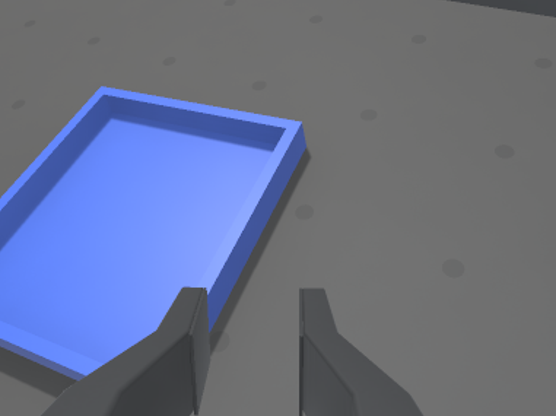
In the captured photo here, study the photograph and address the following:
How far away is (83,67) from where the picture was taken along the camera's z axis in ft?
1.005

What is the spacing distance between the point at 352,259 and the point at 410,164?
0.166 feet

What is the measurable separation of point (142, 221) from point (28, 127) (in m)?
0.103

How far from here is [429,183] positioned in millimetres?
216

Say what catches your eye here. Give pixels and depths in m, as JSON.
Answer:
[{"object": "tray", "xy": [117, 228], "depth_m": 0.225}]

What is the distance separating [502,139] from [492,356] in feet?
0.307

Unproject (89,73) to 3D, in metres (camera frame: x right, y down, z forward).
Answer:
(-0.105, -0.075, 0.302)

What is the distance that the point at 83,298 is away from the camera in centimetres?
20.7

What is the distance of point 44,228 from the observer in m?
0.232

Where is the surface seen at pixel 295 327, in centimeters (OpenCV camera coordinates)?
(0.6, 4.0, 18.9)

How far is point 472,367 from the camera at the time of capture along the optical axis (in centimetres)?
17.1

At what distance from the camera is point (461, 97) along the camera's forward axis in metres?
0.242

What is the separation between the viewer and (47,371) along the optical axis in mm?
195

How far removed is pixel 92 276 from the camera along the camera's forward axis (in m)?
0.213
